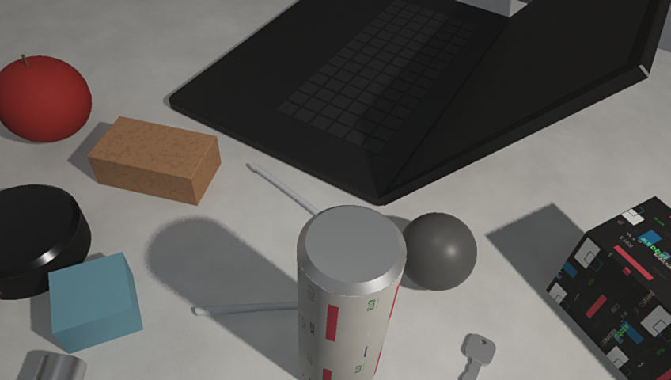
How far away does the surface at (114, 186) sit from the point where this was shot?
Approximately 17 inches
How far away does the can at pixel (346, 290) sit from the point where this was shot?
Approximately 9 inches
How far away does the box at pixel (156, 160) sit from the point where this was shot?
Approximately 16 inches
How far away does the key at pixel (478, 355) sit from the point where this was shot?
Approximately 14 inches
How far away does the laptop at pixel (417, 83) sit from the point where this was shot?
Approximately 21 inches
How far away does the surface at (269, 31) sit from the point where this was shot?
Approximately 23 inches
